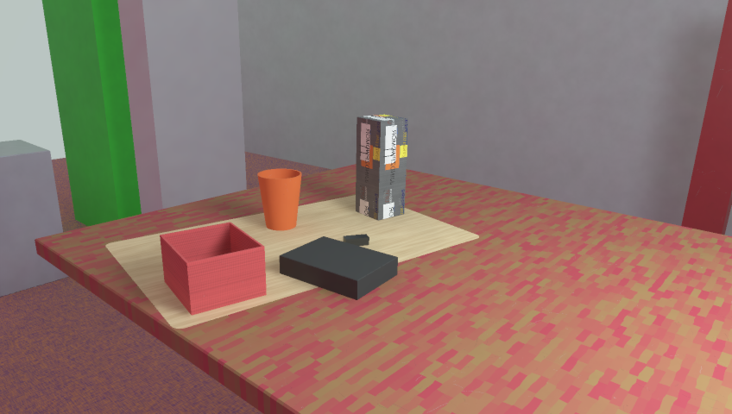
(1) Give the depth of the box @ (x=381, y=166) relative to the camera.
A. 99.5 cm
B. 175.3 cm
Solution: A
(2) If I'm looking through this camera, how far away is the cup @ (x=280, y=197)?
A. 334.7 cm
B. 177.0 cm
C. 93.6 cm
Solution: C
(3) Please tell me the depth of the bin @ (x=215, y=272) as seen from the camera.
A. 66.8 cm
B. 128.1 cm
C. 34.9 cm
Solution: A
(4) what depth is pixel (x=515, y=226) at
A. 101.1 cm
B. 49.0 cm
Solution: A
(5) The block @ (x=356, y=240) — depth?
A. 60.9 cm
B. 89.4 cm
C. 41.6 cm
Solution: B
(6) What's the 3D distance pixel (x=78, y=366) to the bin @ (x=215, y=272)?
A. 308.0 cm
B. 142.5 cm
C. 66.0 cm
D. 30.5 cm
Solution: B
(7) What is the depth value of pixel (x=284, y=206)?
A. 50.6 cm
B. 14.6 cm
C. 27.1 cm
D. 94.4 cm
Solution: D
